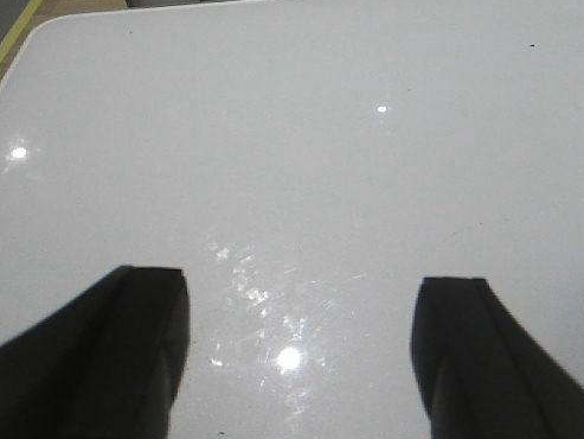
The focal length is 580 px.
closest to cam between point [527, 18] and point [344, 185]?
Answer: point [344, 185]
closest to cam between point [282, 99] and point [106, 306]?
Answer: point [106, 306]
closest to cam between point [528, 324] and point [100, 210]?
Answer: point [528, 324]
In three-dimensional space, how far apart are point [100, 210] and point [344, 185]? (Unit: cm) Number only.
Answer: 22.3
Please determine how far apart point [528, 324] and point [106, 306] are. (Unit: cm) Number only.
Answer: 37.5
Measure the straight-line distance from point [265, 160] to point [282, 99]. (Unit: cm) Number only.
Answer: 10.2
Compute the depth of point [265, 160] in camera coordinates. (Unit: cm) Number only.
Answer: 55.9
